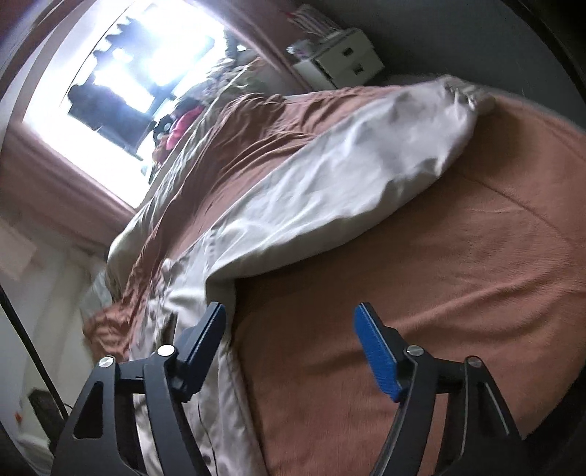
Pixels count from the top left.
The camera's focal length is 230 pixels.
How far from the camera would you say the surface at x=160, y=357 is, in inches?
Approximately 2.6 in.
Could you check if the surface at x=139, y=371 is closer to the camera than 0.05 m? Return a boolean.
False
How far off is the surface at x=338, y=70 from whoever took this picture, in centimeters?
Approximately 90.3 cm.
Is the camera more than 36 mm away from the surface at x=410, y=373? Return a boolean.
True
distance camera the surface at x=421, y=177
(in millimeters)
Approximately 187 mm.
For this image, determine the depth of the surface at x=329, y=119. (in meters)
Approximately 0.388 m.
